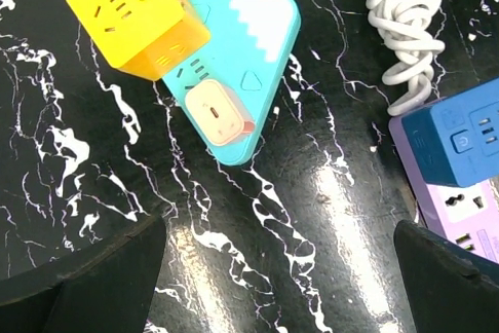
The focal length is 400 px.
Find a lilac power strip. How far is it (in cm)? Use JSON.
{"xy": [461, 215], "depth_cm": 32.2}
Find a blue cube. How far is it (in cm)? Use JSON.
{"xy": [472, 136], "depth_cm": 25.7}
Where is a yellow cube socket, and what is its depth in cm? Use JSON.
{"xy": [139, 17], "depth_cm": 24.7}
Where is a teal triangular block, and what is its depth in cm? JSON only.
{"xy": [254, 28], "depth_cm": 29.8}
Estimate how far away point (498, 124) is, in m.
0.259
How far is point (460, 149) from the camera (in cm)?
25.7
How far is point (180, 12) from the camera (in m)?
0.244
